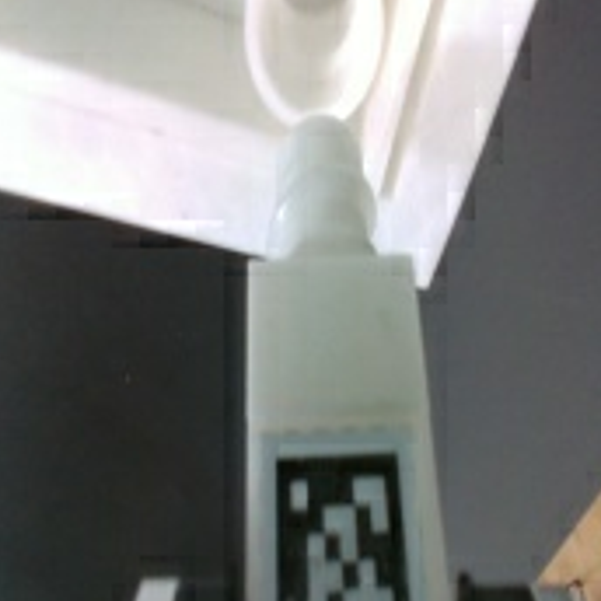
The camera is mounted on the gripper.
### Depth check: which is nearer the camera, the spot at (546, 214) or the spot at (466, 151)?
The spot at (466, 151)

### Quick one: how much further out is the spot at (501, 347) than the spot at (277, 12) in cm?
8.4 cm

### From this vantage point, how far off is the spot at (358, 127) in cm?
15.4 cm

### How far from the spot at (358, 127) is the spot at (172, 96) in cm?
5.0 cm

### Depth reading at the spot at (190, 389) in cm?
24.2 cm

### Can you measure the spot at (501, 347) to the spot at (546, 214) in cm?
4.4 cm

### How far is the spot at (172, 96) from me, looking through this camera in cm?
14.6 cm

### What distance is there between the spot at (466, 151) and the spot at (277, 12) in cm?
5.5 cm

